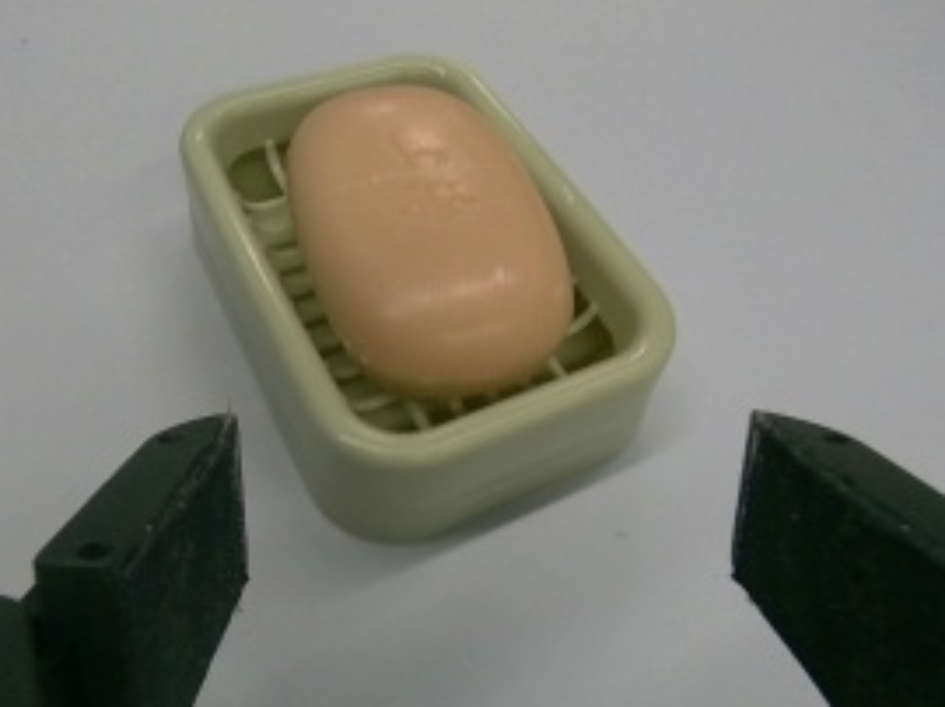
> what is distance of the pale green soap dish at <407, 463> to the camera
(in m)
0.145 metres.
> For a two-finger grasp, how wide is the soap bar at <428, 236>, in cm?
5.3 centimetres.
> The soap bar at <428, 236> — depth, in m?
0.161 metres.
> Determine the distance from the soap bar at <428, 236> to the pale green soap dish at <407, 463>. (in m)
0.050 metres.
